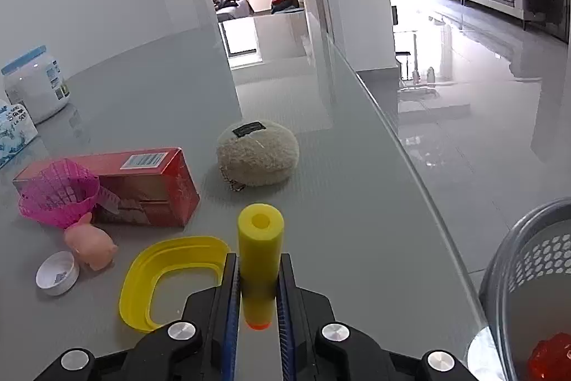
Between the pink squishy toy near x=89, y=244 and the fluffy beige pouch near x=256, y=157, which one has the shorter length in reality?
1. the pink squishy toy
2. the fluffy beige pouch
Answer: 1
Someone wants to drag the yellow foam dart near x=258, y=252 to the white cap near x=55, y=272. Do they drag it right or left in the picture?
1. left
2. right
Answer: 1
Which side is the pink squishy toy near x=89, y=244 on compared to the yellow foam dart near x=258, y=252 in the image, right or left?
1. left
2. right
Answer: 1
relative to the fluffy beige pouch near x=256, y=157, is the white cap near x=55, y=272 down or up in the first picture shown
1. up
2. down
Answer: 2
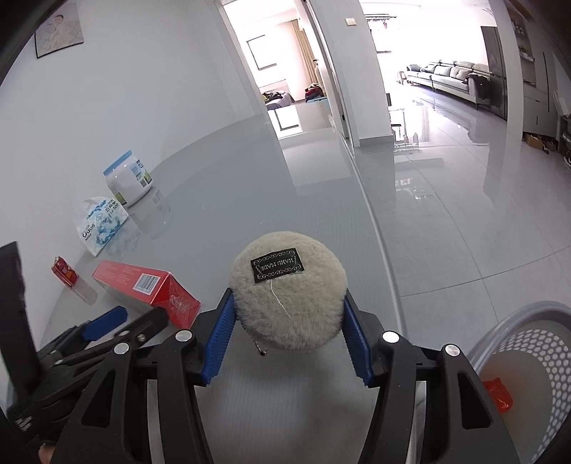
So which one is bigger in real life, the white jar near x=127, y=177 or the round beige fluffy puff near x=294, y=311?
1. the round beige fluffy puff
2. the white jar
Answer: 2
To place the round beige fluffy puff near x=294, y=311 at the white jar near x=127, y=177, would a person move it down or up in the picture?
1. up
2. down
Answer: 1
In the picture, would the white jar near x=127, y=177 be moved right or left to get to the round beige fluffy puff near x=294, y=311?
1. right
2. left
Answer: 1
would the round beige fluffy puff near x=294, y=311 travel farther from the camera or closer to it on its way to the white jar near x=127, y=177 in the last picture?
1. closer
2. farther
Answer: 2
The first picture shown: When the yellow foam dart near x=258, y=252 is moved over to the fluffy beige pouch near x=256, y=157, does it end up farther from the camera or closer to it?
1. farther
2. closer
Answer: 1
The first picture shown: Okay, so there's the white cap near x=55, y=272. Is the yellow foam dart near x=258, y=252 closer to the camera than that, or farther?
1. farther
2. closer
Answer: 2
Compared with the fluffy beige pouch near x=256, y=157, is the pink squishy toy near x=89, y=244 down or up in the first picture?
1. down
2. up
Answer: 1
